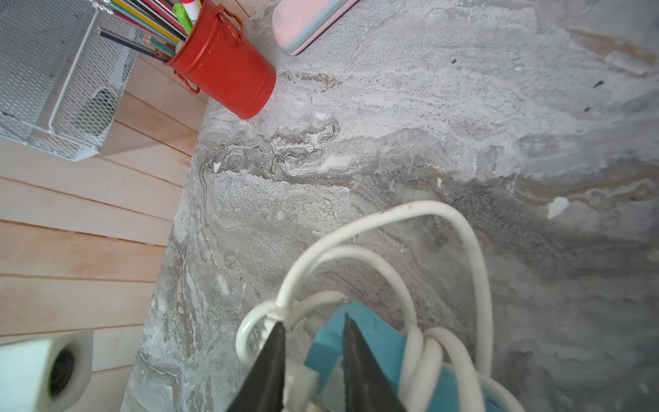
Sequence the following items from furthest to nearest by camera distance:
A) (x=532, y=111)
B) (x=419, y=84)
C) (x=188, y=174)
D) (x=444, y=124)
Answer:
1. (x=188, y=174)
2. (x=419, y=84)
3. (x=444, y=124)
4. (x=532, y=111)

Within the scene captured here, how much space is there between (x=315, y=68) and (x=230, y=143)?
0.17 meters

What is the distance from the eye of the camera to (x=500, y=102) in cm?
15.9

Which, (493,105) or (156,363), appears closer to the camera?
(493,105)

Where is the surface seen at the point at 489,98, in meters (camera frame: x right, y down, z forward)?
(0.124, -0.070, 0.164)

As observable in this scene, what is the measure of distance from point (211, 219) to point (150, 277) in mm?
215

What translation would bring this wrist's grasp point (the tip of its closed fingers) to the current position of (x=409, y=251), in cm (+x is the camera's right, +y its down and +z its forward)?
(6.7, -1.8, 7.3)

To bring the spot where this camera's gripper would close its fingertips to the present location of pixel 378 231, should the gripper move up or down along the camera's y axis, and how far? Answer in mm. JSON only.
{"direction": "up", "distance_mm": 29}

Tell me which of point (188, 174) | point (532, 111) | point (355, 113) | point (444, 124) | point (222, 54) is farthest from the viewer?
point (188, 174)

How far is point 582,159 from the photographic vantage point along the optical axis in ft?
0.42

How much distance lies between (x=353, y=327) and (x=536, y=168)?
5.68 inches

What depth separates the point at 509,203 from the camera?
5.57 inches

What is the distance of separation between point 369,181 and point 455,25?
14.2cm

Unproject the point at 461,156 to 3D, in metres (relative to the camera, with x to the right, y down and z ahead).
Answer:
(0.104, -0.032, 0.165)

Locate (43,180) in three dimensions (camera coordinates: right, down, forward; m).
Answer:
(-0.395, -0.031, 0.333)

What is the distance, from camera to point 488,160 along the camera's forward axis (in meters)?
0.15

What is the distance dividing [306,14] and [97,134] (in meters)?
0.30

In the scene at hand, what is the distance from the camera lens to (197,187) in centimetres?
39.4

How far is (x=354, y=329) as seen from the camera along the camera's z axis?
3.34 inches

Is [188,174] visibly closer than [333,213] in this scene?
No

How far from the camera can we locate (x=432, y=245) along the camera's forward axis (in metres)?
0.16

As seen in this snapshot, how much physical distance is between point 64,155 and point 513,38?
51.9 cm

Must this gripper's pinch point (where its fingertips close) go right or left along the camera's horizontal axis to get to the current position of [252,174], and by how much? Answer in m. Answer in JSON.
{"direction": "left", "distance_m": 0.087}

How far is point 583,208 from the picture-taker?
0.12m

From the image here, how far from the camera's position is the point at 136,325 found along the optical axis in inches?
16.33

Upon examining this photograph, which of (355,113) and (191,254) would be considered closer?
(355,113)

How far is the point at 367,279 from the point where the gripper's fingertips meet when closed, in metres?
0.09
